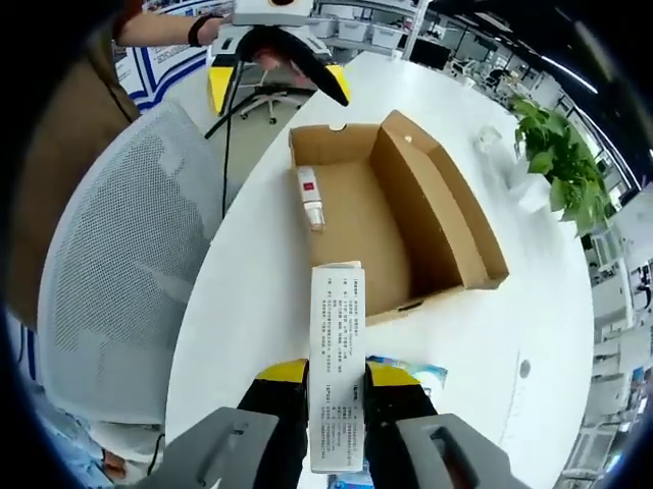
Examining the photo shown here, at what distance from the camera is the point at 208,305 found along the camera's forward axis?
0.255 metres

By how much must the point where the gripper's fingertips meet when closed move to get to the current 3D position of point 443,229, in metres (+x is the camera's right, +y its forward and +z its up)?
(0.116, 0.108, 0.095)

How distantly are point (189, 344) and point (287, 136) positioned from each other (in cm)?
42.9

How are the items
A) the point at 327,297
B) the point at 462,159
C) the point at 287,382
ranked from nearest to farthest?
the point at 287,382, the point at 327,297, the point at 462,159

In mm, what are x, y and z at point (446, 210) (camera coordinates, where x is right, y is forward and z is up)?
(161, 284, 78)

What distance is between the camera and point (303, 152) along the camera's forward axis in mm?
321

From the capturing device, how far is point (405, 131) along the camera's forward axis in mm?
331

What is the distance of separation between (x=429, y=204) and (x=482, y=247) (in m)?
0.157

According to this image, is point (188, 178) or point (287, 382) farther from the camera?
point (188, 178)

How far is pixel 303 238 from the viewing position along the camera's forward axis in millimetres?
308

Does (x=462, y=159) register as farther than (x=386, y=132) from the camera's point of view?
Yes

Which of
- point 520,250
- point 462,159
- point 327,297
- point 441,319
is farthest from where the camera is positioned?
point 462,159

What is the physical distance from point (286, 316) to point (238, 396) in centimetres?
12.9

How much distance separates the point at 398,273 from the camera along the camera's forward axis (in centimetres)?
30.1

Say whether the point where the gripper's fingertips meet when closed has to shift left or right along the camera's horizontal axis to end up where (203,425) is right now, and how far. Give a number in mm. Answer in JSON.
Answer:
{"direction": "left", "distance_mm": 55}

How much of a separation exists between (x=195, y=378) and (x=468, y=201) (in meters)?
0.524

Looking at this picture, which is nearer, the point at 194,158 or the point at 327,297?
the point at 327,297

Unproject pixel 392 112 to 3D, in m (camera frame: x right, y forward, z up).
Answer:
(0.090, 0.286, 0.250)

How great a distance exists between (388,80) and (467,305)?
0.859 m

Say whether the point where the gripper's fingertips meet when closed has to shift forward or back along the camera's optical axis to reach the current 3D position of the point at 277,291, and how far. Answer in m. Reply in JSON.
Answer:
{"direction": "forward", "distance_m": 0.147}

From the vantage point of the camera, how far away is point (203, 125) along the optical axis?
1253 millimetres

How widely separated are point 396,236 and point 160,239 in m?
0.339

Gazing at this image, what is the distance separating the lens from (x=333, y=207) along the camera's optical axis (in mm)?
328

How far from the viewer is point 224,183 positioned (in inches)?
12.55

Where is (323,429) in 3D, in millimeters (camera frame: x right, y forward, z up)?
(-7, 81, -80)

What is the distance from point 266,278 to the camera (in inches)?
11.02

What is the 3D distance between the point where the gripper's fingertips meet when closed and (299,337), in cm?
14.7
